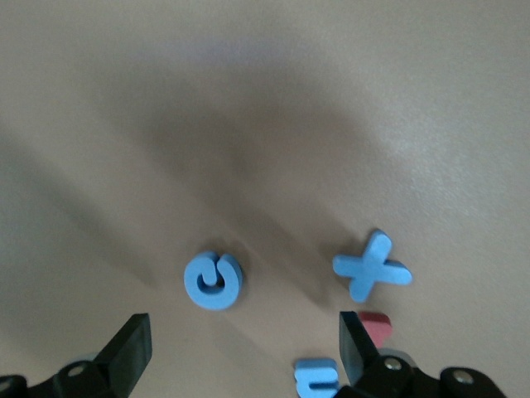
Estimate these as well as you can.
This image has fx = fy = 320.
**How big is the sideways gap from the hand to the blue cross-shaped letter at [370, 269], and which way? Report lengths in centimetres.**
Right by 6.2 centimetres

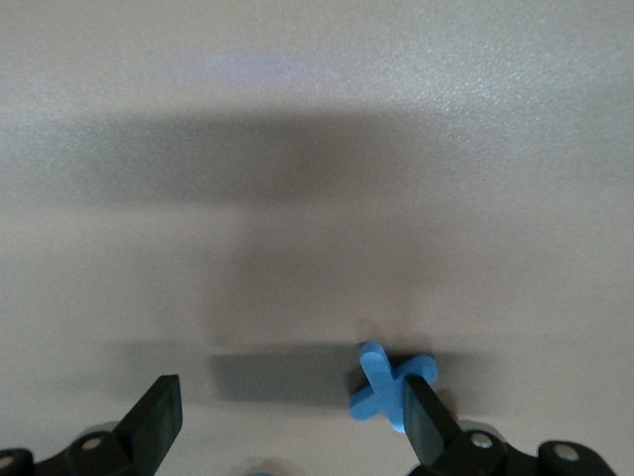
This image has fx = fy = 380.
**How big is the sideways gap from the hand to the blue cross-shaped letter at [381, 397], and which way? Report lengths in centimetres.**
Right by 3.4 centimetres

